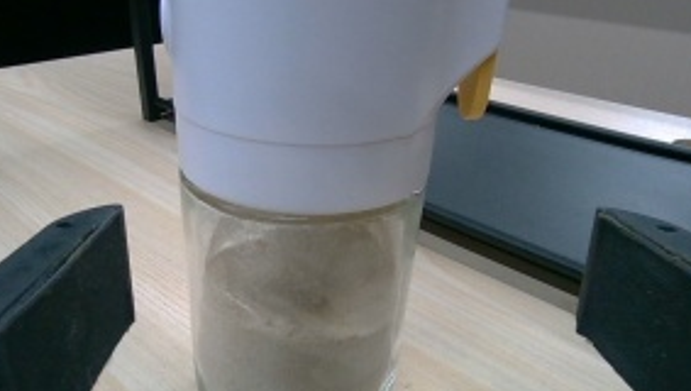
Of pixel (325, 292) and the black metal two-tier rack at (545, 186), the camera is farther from the black metal two-tier rack at (545, 186).
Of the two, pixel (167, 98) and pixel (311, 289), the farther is pixel (167, 98).
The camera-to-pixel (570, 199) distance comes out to 29.4 cm.
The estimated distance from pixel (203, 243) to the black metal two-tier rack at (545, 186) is 22.7 cm.
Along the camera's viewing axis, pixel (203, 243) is 13.3 cm out.
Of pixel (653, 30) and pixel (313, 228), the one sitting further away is pixel (653, 30).
